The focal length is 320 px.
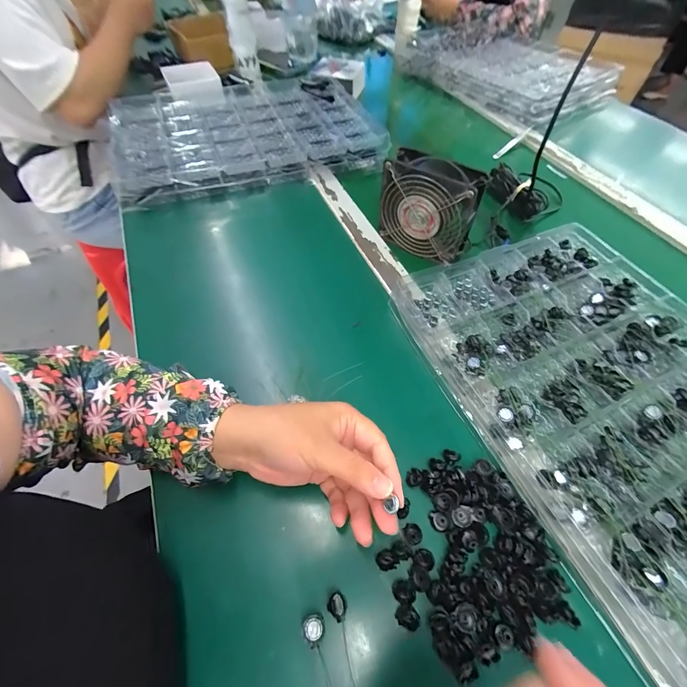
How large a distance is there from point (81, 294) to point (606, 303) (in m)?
1.863

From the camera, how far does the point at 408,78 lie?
36.86 inches

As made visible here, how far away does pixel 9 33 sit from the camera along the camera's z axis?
0.553 meters

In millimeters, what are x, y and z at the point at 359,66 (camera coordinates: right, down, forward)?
(39, -671, 780)

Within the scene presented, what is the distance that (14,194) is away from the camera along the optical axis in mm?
892

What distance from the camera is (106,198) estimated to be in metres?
0.825

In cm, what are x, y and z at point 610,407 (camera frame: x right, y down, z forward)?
(25.1, 6.1, 30.3)

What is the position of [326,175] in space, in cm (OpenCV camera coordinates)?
(-3.0, -29.2, 55.9)

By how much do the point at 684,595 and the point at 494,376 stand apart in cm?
20.2

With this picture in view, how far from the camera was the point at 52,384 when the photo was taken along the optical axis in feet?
0.770

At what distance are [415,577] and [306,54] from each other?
1187 millimetres

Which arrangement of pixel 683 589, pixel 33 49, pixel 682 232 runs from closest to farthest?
pixel 683 589, pixel 682 232, pixel 33 49

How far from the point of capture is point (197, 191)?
1.671 ft

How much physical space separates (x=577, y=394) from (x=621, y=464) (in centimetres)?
6.8

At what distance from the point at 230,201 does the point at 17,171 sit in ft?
2.337

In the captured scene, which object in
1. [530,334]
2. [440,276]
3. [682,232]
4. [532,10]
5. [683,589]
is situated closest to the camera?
[683,589]

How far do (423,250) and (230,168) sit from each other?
12.85 inches

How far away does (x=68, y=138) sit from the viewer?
743mm

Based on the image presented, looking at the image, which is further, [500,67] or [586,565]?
[500,67]

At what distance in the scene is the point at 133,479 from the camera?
0.466m

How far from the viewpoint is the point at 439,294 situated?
0.390 metres

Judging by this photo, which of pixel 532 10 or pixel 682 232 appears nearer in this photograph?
pixel 682 232

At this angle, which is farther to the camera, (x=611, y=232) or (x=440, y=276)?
(x=611, y=232)
